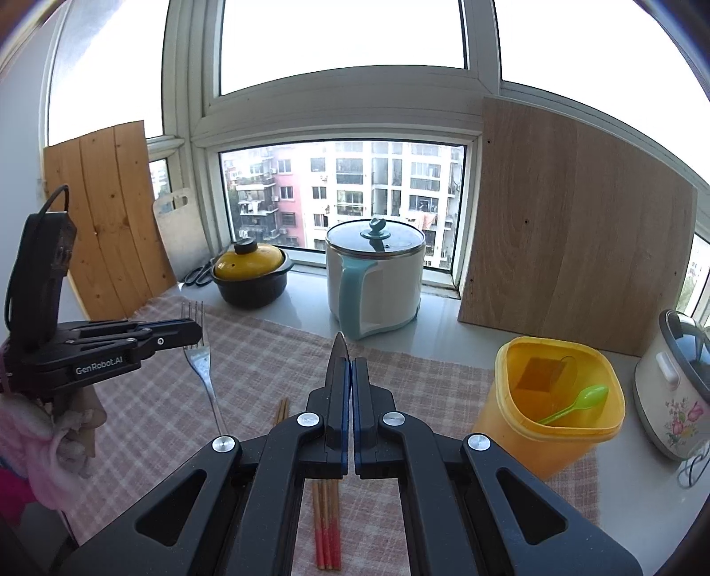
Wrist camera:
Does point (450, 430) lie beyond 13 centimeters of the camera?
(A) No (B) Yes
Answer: B
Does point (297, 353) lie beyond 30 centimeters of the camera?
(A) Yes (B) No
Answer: A
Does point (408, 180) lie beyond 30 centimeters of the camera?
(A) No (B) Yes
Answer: B
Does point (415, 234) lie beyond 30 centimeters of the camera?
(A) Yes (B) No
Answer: A
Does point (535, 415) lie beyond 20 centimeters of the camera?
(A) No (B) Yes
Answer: B
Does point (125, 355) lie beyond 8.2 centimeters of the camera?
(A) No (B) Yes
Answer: B
